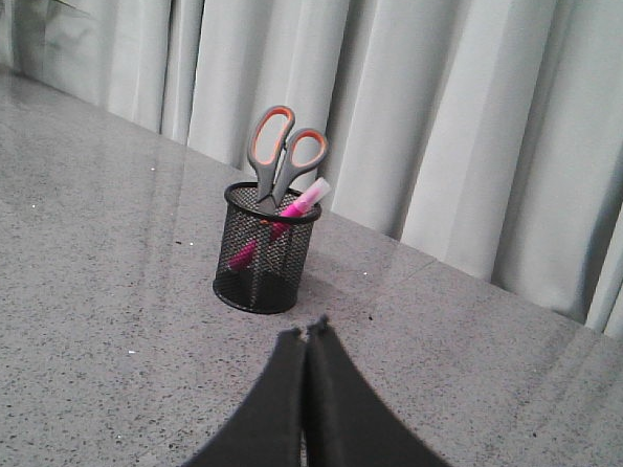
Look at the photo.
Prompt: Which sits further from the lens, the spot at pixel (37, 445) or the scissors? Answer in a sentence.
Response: Of the scissors and the spot at pixel (37, 445), the more remote from the camera is the scissors.

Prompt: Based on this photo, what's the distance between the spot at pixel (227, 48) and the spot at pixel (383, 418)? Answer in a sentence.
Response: The distance separating the spot at pixel (227, 48) and the spot at pixel (383, 418) is roughly 751 mm.

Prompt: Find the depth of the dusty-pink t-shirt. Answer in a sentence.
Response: I'd need a view that shows the dusty-pink t-shirt, and this one doesn't.

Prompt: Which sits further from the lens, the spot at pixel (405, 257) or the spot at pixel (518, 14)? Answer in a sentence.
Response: Of the spot at pixel (518, 14) and the spot at pixel (405, 257), the more distant from the viewpoint is the spot at pixel (405, 257).

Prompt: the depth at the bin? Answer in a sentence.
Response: The photo places the bin at a depth of 439 mm.

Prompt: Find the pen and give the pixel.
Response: (298, 203)

